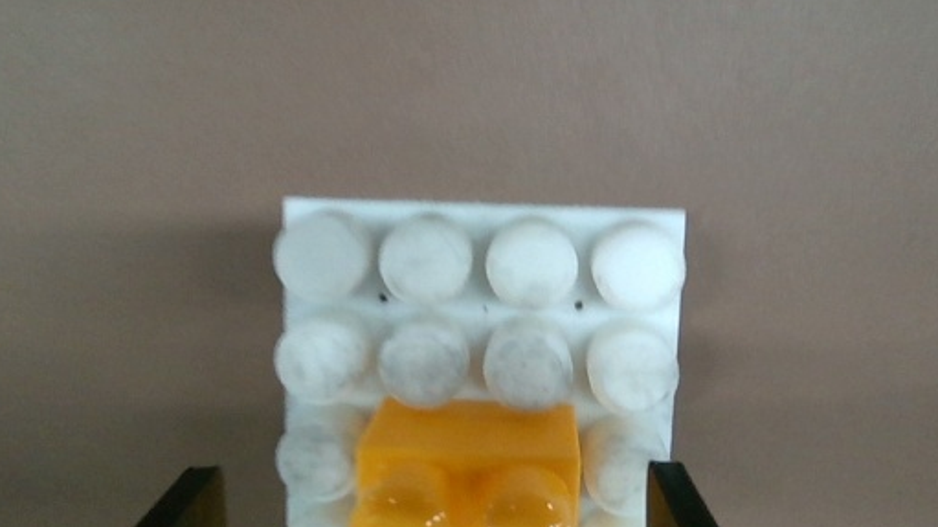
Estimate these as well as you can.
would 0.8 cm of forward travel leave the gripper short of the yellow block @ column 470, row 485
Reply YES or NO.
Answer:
YES
